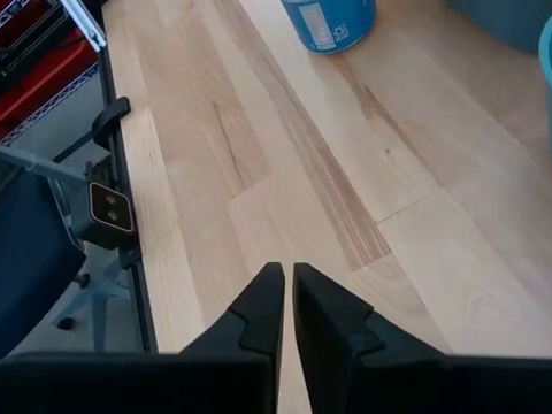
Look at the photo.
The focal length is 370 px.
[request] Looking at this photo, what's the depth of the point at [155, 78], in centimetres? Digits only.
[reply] 42.2
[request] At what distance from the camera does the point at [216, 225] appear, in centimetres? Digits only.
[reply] 29.9
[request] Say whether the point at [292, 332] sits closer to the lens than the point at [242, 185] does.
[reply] yes
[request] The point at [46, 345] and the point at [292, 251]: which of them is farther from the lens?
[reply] point at [46, 345]
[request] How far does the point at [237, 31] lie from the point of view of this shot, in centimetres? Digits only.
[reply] 38.8
